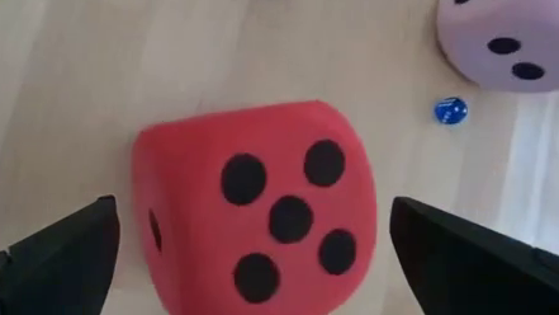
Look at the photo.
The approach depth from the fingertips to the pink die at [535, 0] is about 5.3 inches.
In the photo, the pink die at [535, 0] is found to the right of the gripper.
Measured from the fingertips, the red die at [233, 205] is 0.8 inches away.
